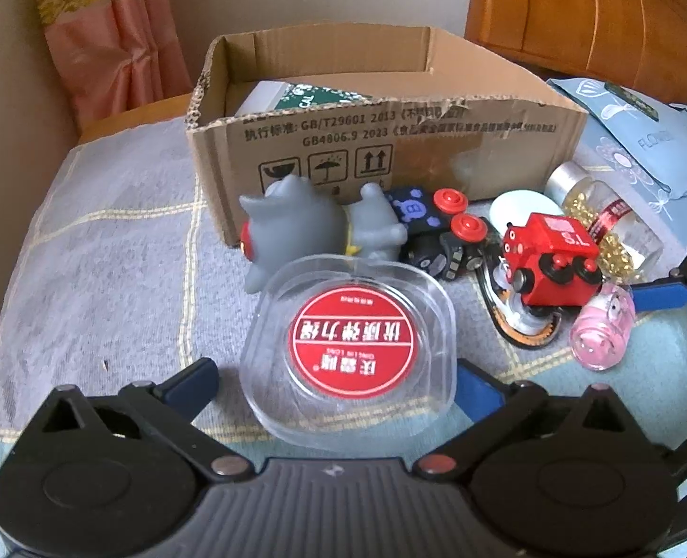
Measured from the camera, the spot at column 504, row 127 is 17.7cm away.
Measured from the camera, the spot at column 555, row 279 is 13.8cm away.
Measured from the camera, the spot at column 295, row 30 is 30.1cm away.
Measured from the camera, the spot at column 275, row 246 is 14.8cm away.
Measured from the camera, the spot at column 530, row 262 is 15.0cm away.
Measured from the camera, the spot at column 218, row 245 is 19.5cm away.
